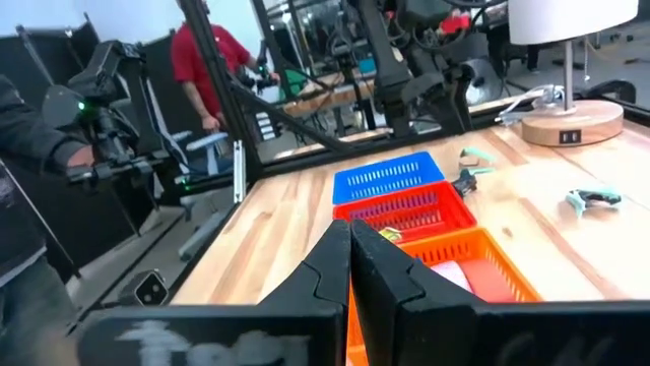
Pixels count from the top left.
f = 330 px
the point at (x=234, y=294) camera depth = 17.0 inches
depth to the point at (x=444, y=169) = 23.0 inches
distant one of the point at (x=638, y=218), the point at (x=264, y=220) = the point at (x=264, y=220)
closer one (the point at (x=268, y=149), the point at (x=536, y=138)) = the point at (x=536, y=138)
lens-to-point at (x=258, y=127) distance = 31.1 inches
